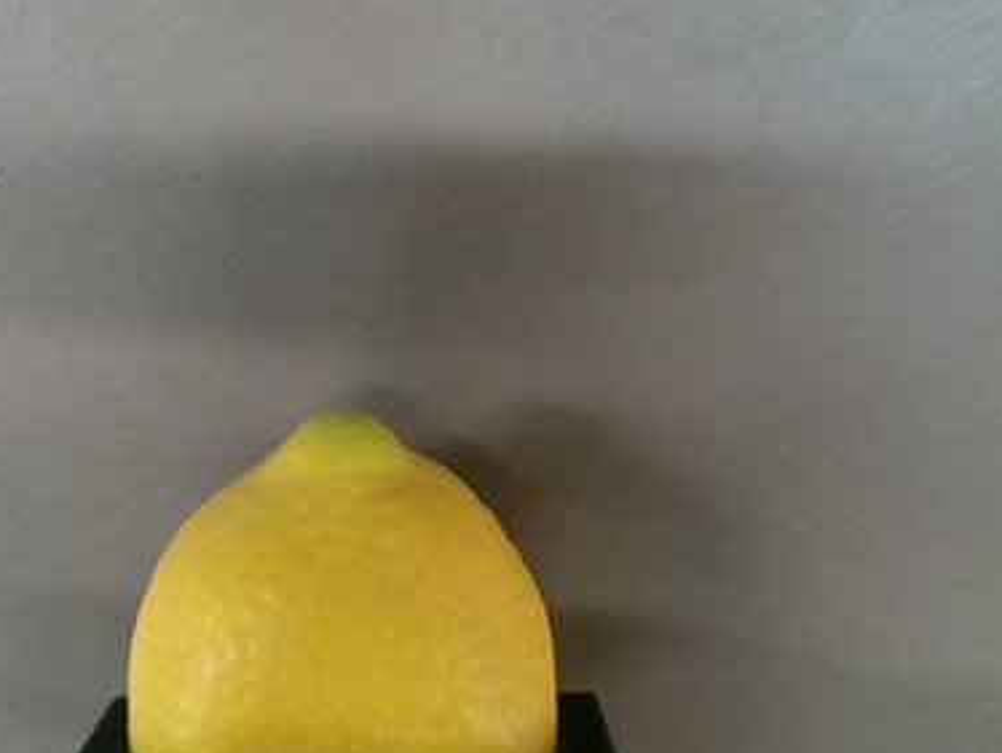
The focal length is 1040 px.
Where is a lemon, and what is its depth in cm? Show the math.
Position in the image: (346, 687)
Edges: (129, 707), (553, 707)
Size in pixels = 553 − 129 = 424 px
Actual size ≈ 5.8 cm
Distance from the camera = focal length × actual size ÷ size in pixels = 1040 × 5.8 ÷ 424 = 14.2 cm
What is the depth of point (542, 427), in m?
0.17
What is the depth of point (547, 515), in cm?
17.8
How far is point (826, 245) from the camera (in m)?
0.16
